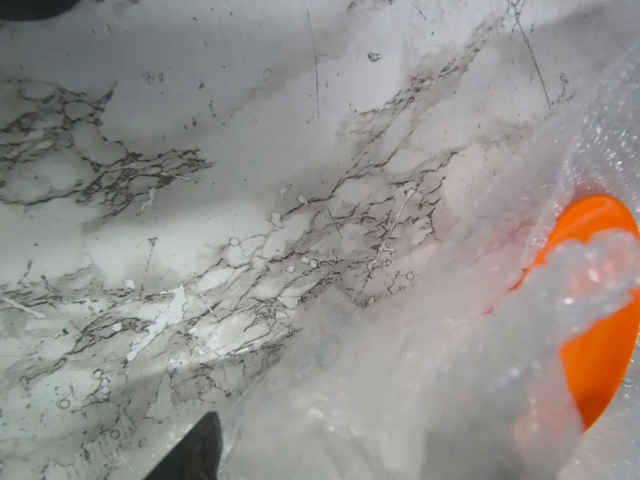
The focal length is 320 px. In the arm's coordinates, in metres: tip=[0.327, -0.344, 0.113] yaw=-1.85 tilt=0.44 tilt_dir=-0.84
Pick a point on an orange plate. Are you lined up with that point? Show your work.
Orange plate: pixel (595, 376)
Going straight down, the gripper lands at: (293, 318)
Gap right in the picture ≈ 0.213 m
Gap up in the picture ≈ -0.050 m
Picture right, in the arm's axes = (cos(yaw), sin(yaw)) = (cos(-1.85), sin(-1.85)) = (-0.276, -0.961)
Picture up, in the arm's axes = (-sin(yaw), cos(yaw)) = (0.961, -0.276)
Move = gap right * picture right + gap up * picture up = 0.213 * (-0.276, -0.961) + (-0.050) * (0.961, -0.276) = (-0.107, -0.191) m
New position = tip + move = (0.327, -0.344) + (-0.107, -0.191) = (0.220, -0.535) m
Length of the move = sqrt((-0.107)^2 + (-0.191)^2) = 0.219 m
Lined up (within 0.02 m)? 0.219 >= 0.02, so no
